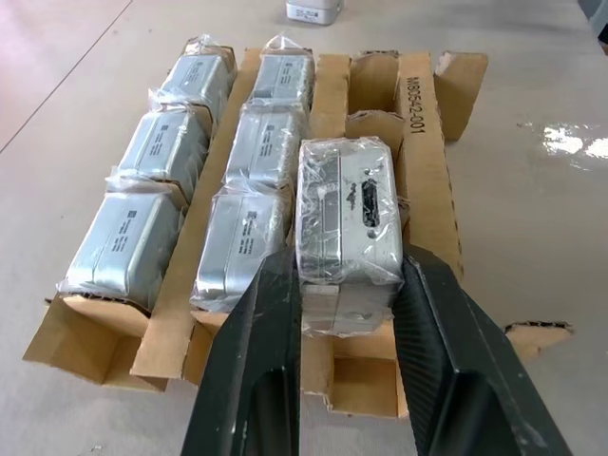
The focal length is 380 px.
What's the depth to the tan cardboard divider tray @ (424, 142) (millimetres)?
Roughly 157 millimetres

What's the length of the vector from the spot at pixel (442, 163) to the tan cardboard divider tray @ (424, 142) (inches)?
Roughly 0.6 inches

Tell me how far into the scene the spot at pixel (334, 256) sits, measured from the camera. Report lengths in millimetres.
Roughly 84 millimetres

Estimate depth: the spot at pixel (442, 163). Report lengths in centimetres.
Roughly 14.8 centimetres

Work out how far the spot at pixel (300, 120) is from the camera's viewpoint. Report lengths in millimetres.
Roughly 163 millimetres

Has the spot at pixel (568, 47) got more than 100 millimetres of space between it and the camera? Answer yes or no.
Yes

